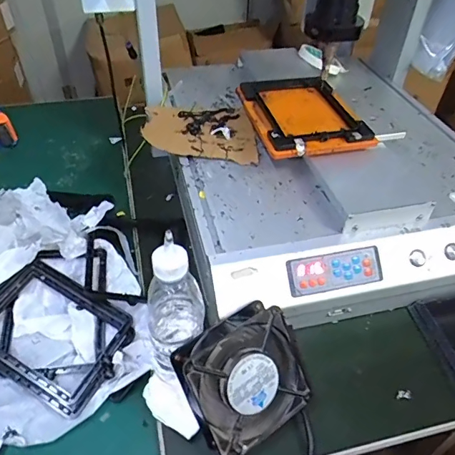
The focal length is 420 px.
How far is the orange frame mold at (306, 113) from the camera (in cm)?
63.5
